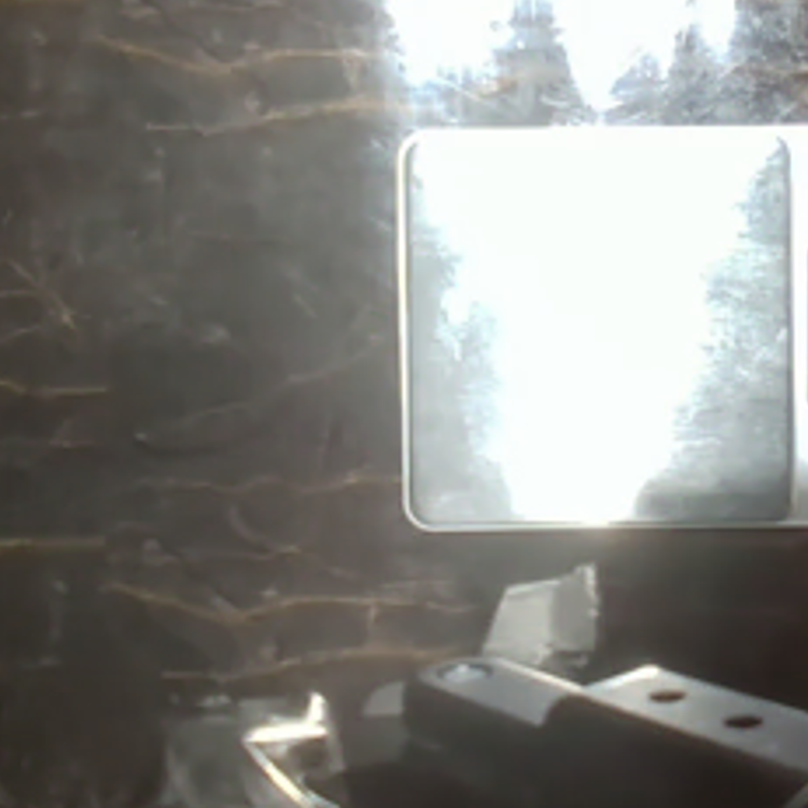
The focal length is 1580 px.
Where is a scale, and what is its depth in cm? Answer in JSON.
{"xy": [638, 264], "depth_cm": 41.8}
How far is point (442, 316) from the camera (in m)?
0.420
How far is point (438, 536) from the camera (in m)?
0.424
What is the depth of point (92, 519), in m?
0.426
